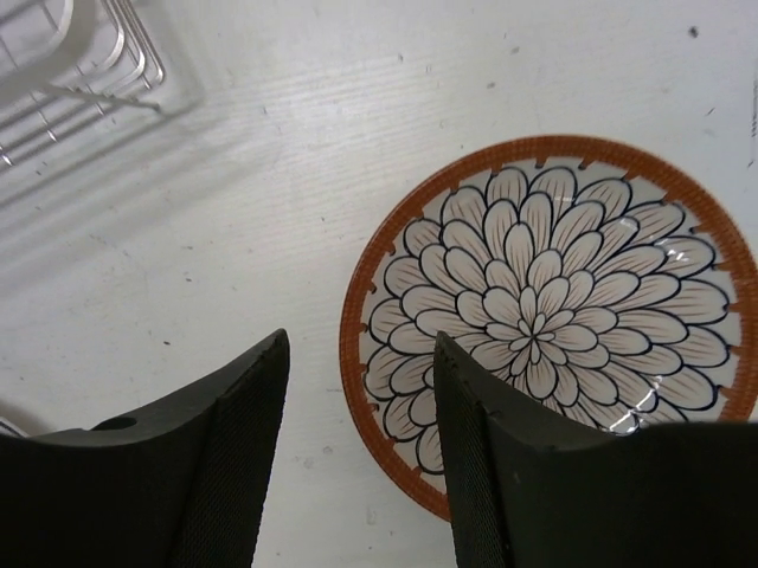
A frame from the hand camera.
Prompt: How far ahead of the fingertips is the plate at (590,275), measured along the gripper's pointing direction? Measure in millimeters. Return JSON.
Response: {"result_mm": 87}

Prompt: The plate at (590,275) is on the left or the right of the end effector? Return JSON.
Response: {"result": "right"}

